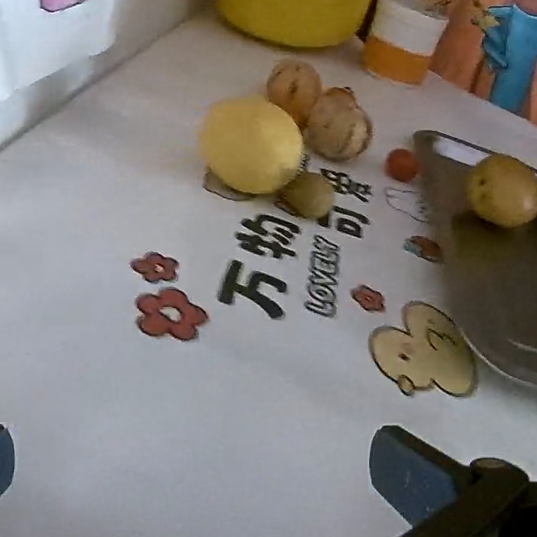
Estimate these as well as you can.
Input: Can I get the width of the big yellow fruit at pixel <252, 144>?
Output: 58 mm.
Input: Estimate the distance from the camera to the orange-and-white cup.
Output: 517 mm.
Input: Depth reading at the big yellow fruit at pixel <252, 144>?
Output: 291 mm.
